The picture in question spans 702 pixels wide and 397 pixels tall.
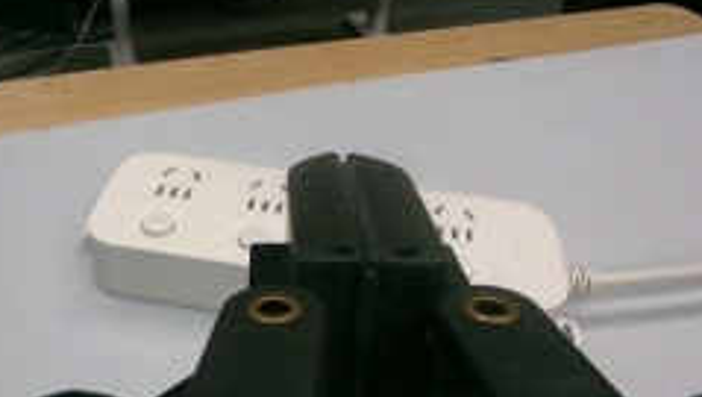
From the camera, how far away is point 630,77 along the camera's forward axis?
492 mm

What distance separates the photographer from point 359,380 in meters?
0.08

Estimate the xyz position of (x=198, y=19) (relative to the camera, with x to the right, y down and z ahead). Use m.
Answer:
(-0.505, -0.586, 2.087)

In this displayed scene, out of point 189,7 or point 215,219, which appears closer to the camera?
point 215,219

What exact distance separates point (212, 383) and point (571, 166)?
360 millimetres

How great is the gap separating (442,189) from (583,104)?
0.15 meters

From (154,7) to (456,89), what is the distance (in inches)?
74.78

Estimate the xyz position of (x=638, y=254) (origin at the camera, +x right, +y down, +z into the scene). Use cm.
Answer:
(14.4, 2.9, 33.3)

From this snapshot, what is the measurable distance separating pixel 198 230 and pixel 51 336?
0.07 metres

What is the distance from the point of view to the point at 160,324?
26.2cm

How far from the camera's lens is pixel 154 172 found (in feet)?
0.96

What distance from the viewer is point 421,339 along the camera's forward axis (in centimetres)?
8.0

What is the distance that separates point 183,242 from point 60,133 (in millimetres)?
159

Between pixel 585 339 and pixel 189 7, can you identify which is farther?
pixel 189 7

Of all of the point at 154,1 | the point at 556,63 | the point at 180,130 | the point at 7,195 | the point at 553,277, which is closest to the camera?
the point at 553,277

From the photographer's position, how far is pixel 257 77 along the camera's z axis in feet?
1.55

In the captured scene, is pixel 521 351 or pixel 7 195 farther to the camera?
pixel 7 195

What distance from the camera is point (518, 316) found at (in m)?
0.07

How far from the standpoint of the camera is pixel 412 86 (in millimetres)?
446

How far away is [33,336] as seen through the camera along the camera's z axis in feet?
0.82

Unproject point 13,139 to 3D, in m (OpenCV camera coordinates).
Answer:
(-0.196, -0.034, 0.355)

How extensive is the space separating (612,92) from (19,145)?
1.291 feet

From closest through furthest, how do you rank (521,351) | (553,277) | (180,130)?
1. (521,351)
2. (553,277)
3. (180,130)
